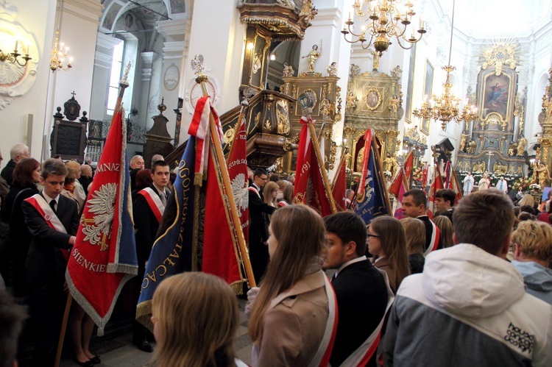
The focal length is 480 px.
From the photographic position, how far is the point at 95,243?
3.71 meters

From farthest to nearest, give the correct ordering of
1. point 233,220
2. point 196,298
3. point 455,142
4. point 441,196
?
point 455,142, point 441,196, point 233,220, point 196,298

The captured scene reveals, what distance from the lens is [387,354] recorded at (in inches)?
83.7

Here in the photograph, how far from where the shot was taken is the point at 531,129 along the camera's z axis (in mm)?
33969

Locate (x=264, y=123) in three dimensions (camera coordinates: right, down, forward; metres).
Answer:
(-0.26, -1.39, 11.05)

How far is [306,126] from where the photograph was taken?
560cm

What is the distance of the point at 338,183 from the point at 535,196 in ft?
60.7

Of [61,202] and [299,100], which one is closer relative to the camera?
[61,202]

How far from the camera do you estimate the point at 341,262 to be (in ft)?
8.13

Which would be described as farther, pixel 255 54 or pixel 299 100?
pixel 299 100

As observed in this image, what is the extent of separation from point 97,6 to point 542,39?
3080 cm

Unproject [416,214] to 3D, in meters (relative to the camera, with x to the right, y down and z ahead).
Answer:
(1.35, 0.30, 4.61)

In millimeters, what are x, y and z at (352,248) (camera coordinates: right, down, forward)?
(394, 339, 2480)

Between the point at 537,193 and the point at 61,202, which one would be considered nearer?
the point at 61,202

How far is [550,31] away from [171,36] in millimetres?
26890

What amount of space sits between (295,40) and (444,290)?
13.1 m

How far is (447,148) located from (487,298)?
111ft

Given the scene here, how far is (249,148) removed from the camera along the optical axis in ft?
35.7

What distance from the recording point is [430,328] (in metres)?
1.86

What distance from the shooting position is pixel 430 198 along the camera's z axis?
10.6 meters

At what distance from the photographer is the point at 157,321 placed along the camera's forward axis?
59.3 inches

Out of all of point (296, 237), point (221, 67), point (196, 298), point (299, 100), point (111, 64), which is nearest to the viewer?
point (196, 298)

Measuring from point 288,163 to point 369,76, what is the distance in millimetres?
8630
